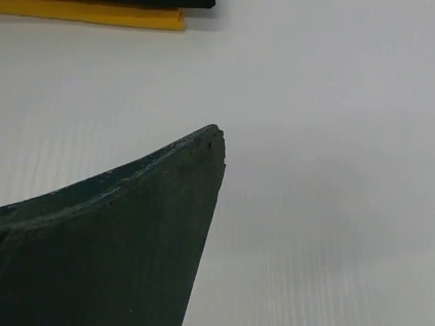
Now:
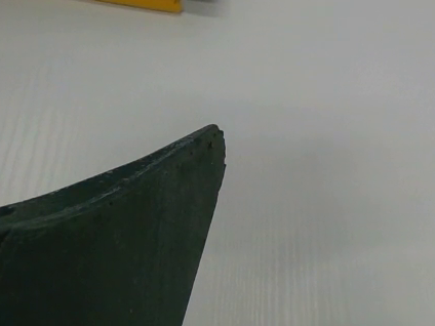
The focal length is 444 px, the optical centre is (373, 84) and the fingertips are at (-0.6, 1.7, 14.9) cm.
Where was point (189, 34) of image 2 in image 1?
[193, 50]
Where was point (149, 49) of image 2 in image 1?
[157, 67]
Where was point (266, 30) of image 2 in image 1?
[266, 40]
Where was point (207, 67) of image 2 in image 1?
[212, 80]
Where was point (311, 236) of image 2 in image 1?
[321, 245]
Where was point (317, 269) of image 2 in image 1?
[330, 279]
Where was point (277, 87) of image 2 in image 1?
[279, 96]
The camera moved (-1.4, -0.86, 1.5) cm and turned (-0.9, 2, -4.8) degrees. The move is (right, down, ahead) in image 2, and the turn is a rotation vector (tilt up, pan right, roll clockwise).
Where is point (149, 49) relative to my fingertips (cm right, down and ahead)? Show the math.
Match in image 1: (157, 67)
Lens distortion: small
Without the rotation = (157, 67) rotated by (0.9, -2, 4.8) degrees = (140, 41)
Disparity in x = 140 - 149 = -9 px, too small to triangulate
Depth ~ 32.0 cm
Right of the camera ~ -16.3 cm
Down from the camera ~ -2.6 cm
Offset = (right, down, depth) - fingertips = (-16.3, -2.6, 32.0) - (-0.6, 1.7, 14.9) = (-15.7, -4.3, 17.1) cm
Between the fingers? no
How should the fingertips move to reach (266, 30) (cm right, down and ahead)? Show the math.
Match in image 1: (266, 40)
Lens distortion: small
Without the rotation = (266, 40) rotated by (0.9, -2, 4.8) degrees = (254, 23)
Disparity in x = 254 - 266 = -12 px
Pixels from centre = 254 - 373 = -119 px
Depth = (focal length * move right - pixels from centre * move ahead) / disparity = (444 * (-1.4) - (-119) * 1.5) / (-12) = (-621.6 - (-178.5)) / (-12) = -443.1 / (-12) = 36.9 cm
Right of the camera = (x - centre x) * depth / focal length = (266 - 373) * 36.9 / 444 = -8.9 cm
Down from the camera = (y - centre y) * depth / focal length = (30 - 84) * 36.9 / 444 = -4.5 cm
Offset = (right, down, depth) - fingertips = (-8.9, -4.5, 36.9) - (-0.6, 1.7, 14.9) = (-8.3, -6.2, 22.0) cm
Between the fingers? no
